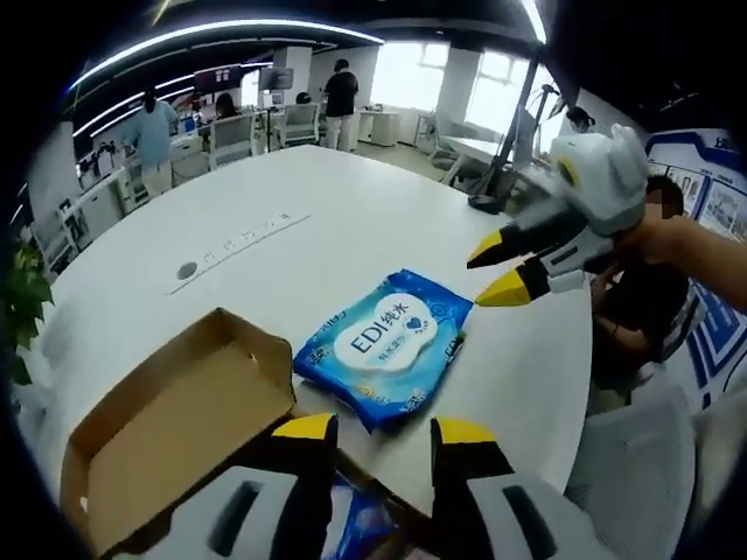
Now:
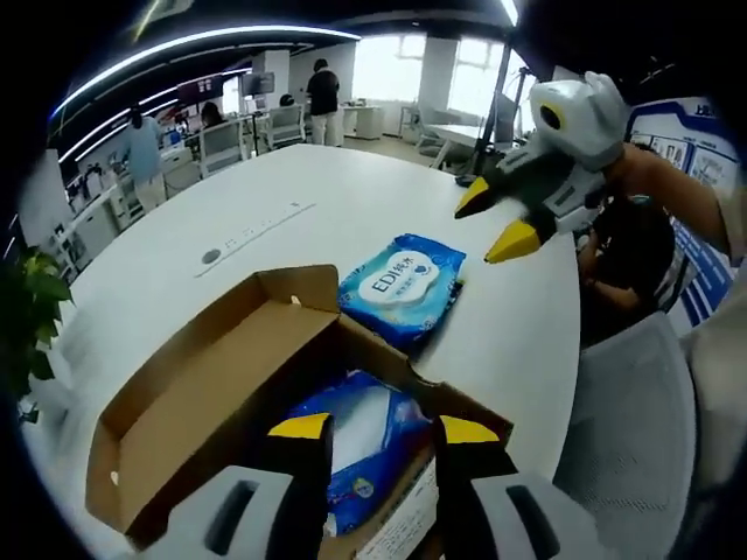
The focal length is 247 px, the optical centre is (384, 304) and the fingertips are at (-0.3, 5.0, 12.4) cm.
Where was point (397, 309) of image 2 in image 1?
[378, 378]
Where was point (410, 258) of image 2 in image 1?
[403, 305]
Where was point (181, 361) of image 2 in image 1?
[143, 397]
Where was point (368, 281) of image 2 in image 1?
[347, 335]
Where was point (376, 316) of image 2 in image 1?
[350, 390]
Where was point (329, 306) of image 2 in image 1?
[284, 385]
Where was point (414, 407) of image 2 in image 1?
[382, 513]
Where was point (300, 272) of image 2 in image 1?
[256, 334]
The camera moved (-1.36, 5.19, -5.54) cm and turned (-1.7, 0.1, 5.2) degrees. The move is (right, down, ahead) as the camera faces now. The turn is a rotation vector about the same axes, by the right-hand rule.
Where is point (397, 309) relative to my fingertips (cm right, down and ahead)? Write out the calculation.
Same point in image 1: (378, 378)
Lens distortion: small
Corrected for the turn = (378, 378) rotated by (1.7, -0.1, -5.2) degrees = (384, 370)
Shift in y = 370 − 309 = 61 px
Pixels from centre = 370 − 304 = 66 px
Depth = (focal length × move down − pixels from centre × move ahead) / shift = (247 × 5.19 − 66 × (-5.54)) / 61 = (1281.93 − (-365.64)) / 61 = 1647.57 / 61 = 27.0 cm
Right of the camera = (x − centre x) × depth / focal length = (397 − 384) × 27.0 / 247 = 1.4 cm
Down from the camera = (y − centre y) × depth / focal length = (309 − 304) × 27.0 / 247 = 0.5 cm
From the fingertips = (right, down, depth) − fingertips = (1.4, 0.5, 27.0) − (-0.3, 5.0, 12.4) = (1.7, -4.5, 14.6) cm
Between the fingers? no
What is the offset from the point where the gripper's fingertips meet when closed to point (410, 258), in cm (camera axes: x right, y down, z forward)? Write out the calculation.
Same point in image 1: (403, 305)
Lens distortion: small
Corrected for the turn = (403, 305) rotated by (1.7, -0.1, -5.2) degrees = (402, 296)
Shift in y = 296 − 258 = 38 px
Pixels from centre = 296 − 304 = -8 px
Depth = (focal length × move down − pixels from centre × move ahead) / shift = (247 × 5.19 − (-8) × (-5.54)) / 38 = (1281.93 − 44.32) / 38 = 1237.61 / 38 = 32.6 cm
Right of the camera = (x − centre x) × depth / focal length = (410 − 384) × 32.6 / 247 = 3.4 cm
Down from the camera = (y − centre y) × depth / focal length = (258 − 304) × 32.6 / 247 = -6.1 cm
From the fingertips = (right, down, depth) − fingertips = (3.4, -6.1, 32.6) − (-0.3, 5.0, 12.4) = (3.7, -11.1, 20.2) cm
Between the fingers? no
